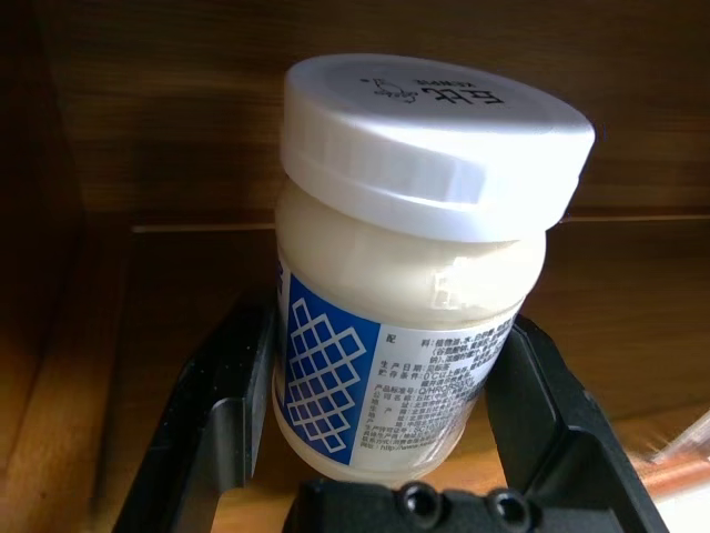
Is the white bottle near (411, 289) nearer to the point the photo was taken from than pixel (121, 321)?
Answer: Yes
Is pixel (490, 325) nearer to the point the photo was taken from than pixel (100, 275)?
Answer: Yes
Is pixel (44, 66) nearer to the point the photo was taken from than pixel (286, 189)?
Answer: No
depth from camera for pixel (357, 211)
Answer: Pixel (357, 211) has a depth from the camera of 6.3cm.
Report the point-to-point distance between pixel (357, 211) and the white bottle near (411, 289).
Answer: The white bottle near (411, 289) lies at a distance from pixel (357, 211) of about 1.5cm.
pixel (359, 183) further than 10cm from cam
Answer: No
